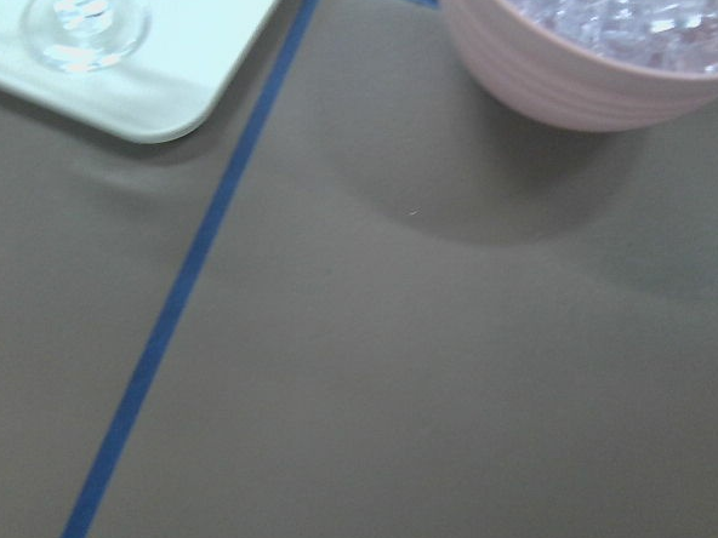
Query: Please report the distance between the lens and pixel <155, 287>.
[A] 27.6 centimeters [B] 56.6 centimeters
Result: [A]
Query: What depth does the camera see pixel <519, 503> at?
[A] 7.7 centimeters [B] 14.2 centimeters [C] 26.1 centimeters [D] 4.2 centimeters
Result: [C]
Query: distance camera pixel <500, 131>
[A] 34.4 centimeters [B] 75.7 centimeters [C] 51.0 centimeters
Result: [A]
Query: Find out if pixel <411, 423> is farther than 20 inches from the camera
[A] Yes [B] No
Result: [B]
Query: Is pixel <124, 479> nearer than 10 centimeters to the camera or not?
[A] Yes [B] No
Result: [B]
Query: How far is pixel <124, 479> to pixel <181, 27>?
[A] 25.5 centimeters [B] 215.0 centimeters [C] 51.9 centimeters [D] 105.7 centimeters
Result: [A]
